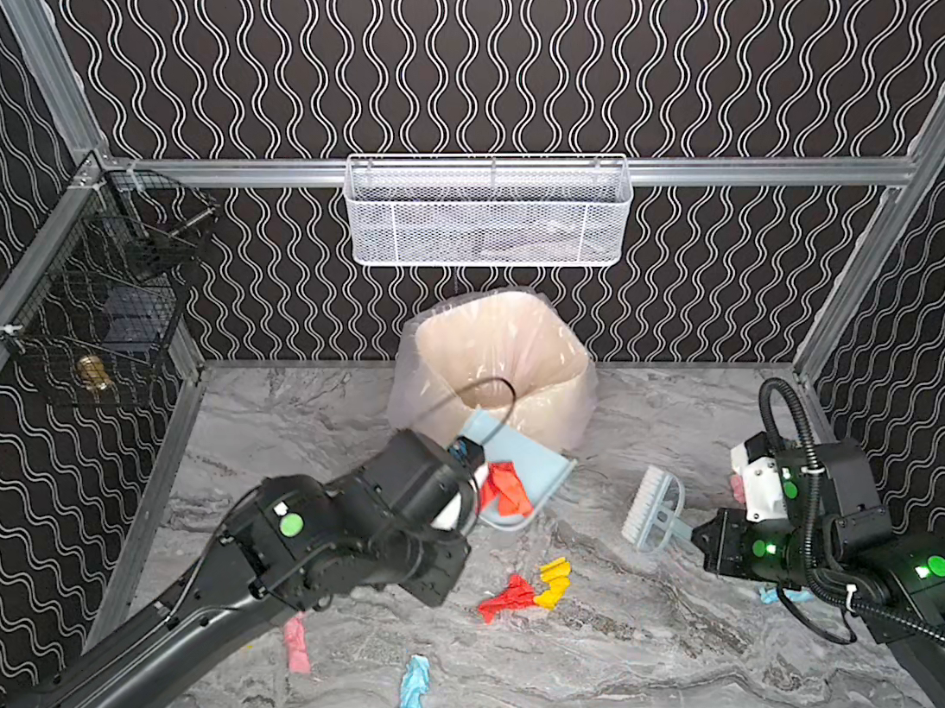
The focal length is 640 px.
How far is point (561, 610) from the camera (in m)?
0.92
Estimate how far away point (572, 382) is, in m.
0.85
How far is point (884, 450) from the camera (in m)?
1.04
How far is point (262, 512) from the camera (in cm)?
43.5
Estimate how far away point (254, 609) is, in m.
0.41
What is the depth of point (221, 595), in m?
0.41
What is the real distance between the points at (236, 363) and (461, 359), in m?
0.52
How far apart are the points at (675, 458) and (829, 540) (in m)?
0.60
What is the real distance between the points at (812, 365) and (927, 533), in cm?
83.7
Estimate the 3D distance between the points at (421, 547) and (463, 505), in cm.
7.8
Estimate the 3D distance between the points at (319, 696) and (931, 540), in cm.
70.6
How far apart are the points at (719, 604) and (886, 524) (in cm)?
45.1
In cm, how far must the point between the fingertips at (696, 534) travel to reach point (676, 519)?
4.0
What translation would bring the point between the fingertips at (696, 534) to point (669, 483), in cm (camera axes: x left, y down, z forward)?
0.8, -5.1, 7.0
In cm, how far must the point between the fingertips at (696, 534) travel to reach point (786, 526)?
14.2
